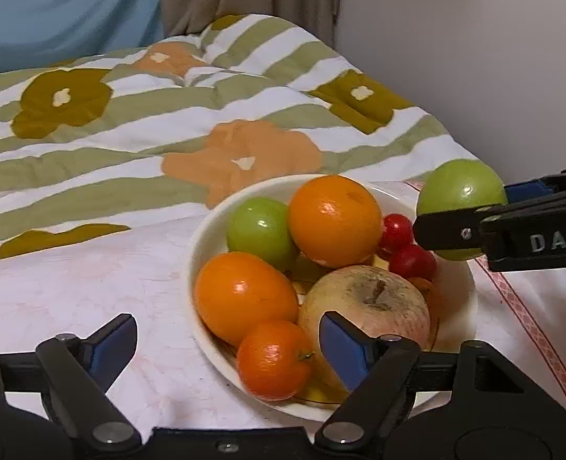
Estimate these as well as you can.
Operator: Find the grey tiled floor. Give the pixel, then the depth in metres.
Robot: I can't find the grey tiled floor in this picture.
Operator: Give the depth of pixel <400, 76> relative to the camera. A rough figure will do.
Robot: 1.13 meters
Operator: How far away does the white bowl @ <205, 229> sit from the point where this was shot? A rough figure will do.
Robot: 0.27 meters
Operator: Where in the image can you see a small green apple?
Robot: <260, 232>
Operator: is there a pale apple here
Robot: yes
